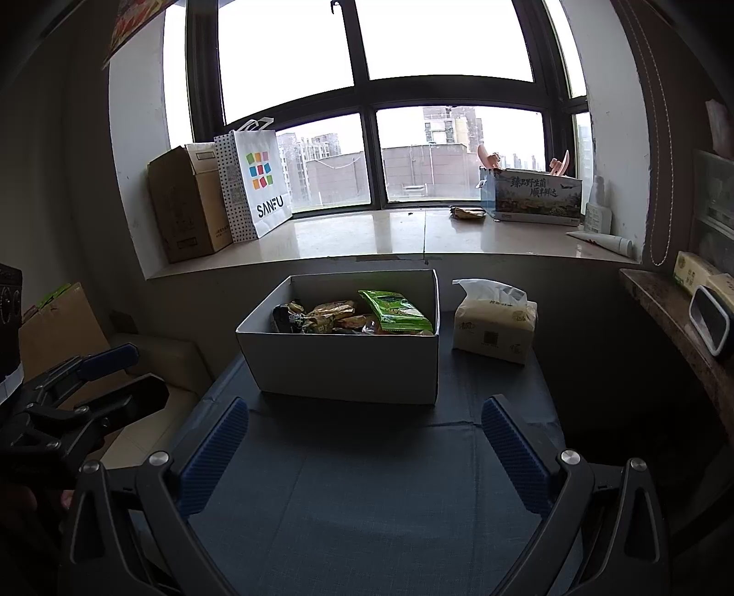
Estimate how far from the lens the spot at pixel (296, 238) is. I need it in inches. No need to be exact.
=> 32 in or so.
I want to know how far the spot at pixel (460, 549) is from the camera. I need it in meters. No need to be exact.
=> Its depth is about 0.20 m.
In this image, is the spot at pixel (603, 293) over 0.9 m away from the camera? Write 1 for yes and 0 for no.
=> 0
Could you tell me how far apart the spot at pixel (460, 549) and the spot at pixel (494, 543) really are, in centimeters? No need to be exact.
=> Roughly 4 cm in a straight line.
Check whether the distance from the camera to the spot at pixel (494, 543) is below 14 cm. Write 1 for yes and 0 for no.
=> 0
